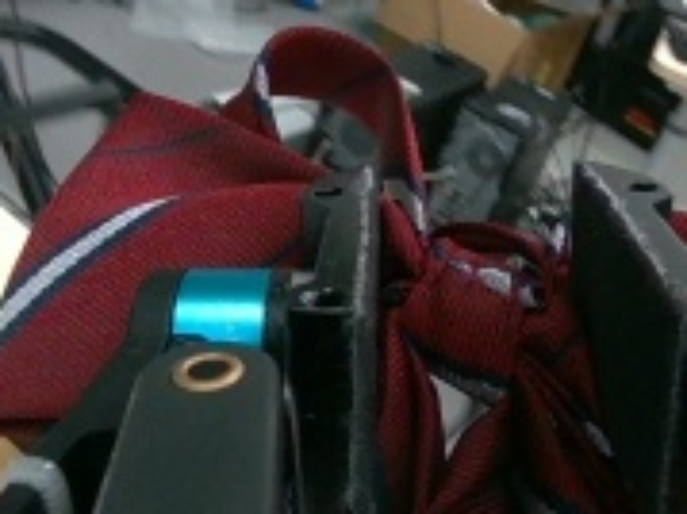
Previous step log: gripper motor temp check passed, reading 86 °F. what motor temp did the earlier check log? 86 °F
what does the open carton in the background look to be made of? Cardboard
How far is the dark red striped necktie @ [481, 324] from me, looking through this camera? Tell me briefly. It's roughly 11.1 cm from the lens.
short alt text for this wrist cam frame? Knotted red striped tie at a robot gripper
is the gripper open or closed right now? It's open, with a clear gap between the jaws.
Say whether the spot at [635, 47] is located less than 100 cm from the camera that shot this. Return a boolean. False
